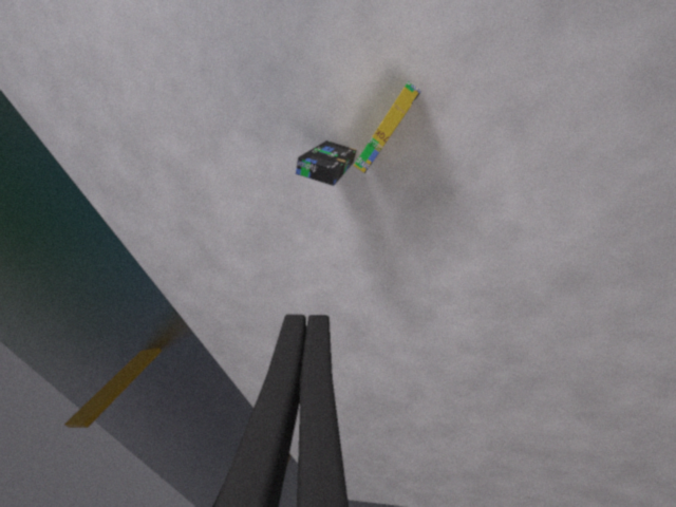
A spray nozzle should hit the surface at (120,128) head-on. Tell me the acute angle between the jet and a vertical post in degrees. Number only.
0
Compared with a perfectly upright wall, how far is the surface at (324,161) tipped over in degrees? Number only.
2
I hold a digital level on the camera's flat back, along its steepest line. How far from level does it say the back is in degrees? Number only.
33
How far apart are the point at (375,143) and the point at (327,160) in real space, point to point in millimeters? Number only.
46
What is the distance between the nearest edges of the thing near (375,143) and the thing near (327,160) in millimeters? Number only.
8
